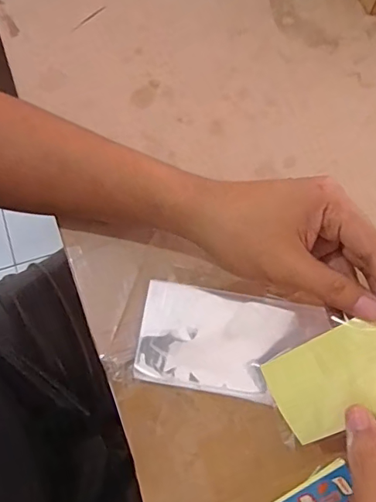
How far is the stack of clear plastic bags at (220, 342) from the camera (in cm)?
37.1
